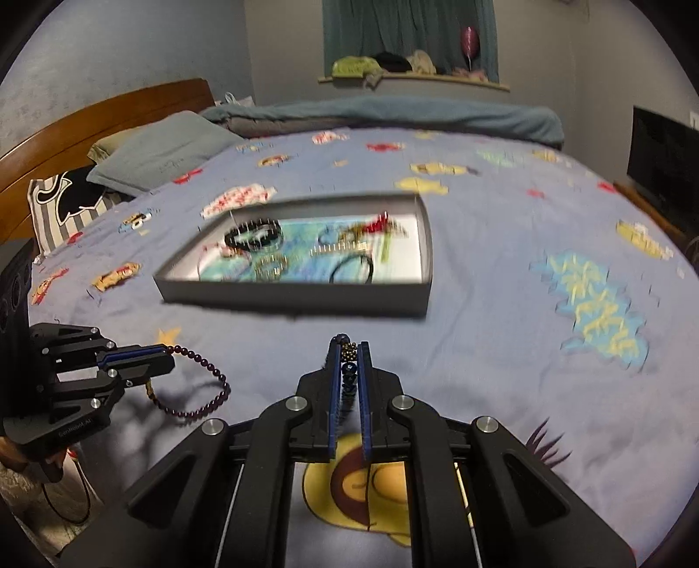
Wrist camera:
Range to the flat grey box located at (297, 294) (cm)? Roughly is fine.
~22 cm
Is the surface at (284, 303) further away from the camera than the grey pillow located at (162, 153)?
nope
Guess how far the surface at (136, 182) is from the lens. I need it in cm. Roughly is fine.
~67 cm
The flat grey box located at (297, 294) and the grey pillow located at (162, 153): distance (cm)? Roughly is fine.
~104 cm
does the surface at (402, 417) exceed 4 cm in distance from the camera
yep
